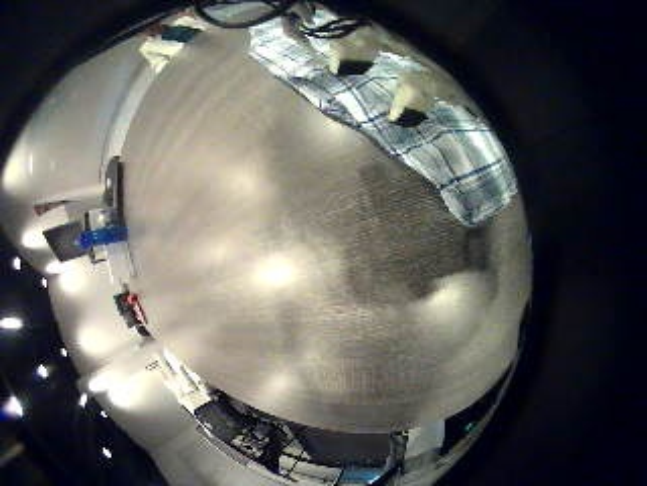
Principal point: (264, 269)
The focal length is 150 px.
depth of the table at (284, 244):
131 millimeters.
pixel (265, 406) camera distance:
231 millimeters.
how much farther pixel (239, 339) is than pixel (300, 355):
53 millimeters.
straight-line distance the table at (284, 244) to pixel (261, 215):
34 millimeters.
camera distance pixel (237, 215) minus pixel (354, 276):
47 millimeters.
